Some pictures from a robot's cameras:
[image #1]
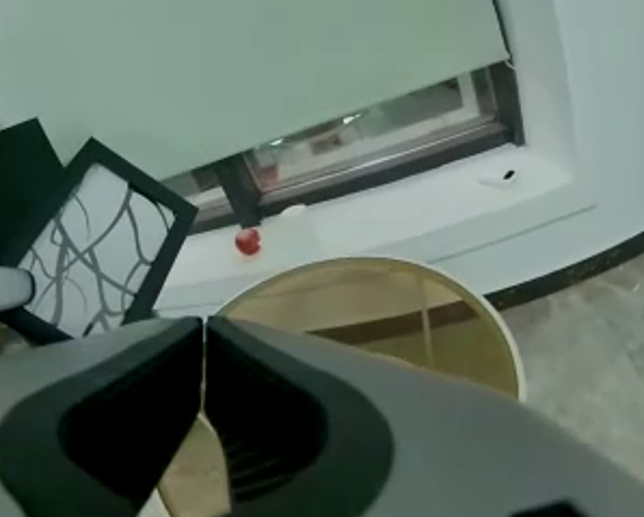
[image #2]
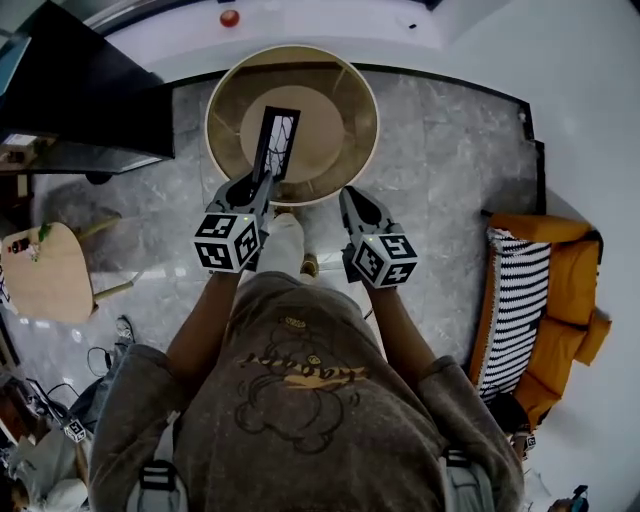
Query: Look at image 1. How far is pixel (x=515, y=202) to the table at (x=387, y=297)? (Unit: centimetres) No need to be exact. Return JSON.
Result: {"result_cm": 40}
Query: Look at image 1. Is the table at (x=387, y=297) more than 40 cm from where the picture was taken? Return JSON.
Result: {"result": true}
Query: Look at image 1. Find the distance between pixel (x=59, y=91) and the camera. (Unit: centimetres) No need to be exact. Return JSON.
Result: {"result_cm": 74}
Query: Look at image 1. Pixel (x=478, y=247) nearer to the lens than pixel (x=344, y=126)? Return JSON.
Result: {"result": true}
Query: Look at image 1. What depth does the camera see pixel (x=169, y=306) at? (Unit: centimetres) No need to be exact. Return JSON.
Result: {"result_cm": 105}
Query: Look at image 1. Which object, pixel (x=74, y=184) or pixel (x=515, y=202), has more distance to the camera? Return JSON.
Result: {"result": "pixel (x=515, y=202)"}
